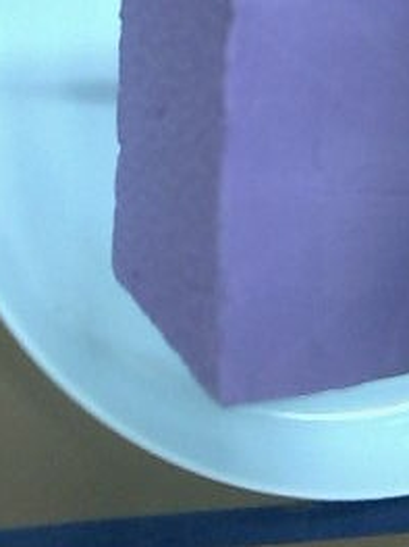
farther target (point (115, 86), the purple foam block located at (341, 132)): point (115, 86)
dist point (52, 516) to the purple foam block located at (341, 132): 14.0 centimetres
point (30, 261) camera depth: 20.1 centimetres
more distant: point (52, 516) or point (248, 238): point (52, 516)
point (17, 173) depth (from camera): 19.9 centimetres
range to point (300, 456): 22.0 centimetres
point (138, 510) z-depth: 22.8 centimetres
